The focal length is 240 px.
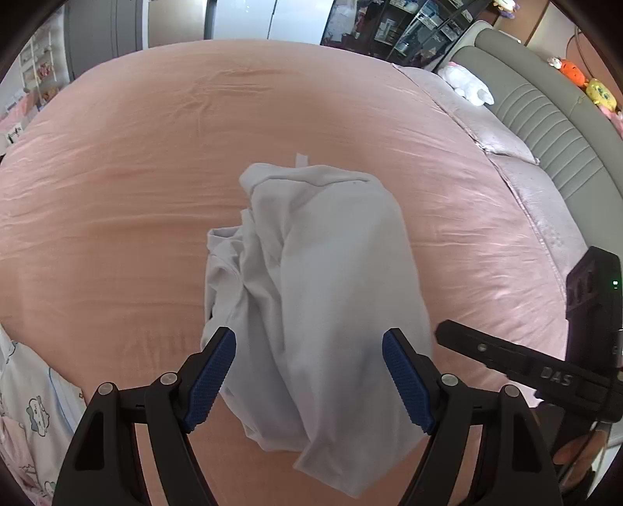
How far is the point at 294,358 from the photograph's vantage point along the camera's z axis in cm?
11.7

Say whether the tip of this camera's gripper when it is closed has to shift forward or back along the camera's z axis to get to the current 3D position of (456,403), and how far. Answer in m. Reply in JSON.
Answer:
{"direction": "back", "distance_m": 0.072}

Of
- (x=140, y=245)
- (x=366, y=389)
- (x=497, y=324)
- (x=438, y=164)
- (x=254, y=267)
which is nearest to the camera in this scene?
(x=366, y=389)

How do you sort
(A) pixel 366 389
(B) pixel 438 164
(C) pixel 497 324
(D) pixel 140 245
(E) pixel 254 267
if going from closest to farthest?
(A) pixel 366 389
(E) pixel 254 267
(D) pixel 140 245
(C) pixel 497 324
(B) pixel 438 164

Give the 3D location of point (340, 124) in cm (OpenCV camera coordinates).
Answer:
(5.4, -24.8, 35.5)

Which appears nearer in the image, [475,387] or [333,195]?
[333,195]

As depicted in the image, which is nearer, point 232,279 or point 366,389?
point 366,389

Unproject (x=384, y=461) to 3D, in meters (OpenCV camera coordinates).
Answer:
(0.043, 0.109, 0.102)

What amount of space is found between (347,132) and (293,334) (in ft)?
1.153

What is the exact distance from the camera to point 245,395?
121 millimetres

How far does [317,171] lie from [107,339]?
0.207 m

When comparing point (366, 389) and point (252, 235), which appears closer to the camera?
point (366, 389)

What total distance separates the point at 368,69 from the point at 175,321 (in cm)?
101.5

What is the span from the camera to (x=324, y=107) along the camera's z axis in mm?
376

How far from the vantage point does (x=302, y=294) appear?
126 mm

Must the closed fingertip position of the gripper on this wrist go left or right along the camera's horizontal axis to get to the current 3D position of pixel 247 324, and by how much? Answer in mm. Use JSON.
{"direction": "left", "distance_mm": 34}

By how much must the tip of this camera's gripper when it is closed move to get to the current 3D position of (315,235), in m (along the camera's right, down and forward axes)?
(0.004, -0.055, 0.009)

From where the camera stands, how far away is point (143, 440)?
11.3cm

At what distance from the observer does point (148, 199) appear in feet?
0.659

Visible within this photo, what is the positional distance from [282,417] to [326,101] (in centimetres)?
50.1

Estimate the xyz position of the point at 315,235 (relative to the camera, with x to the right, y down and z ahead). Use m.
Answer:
(0.004, -0.020, 0.139)

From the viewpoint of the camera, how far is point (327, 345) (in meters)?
0.113

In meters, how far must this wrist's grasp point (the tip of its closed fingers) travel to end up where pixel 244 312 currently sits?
0.037

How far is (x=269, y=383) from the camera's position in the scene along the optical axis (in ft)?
0.417

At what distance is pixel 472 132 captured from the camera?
63.0 centimetres

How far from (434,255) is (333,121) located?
27.3 cm
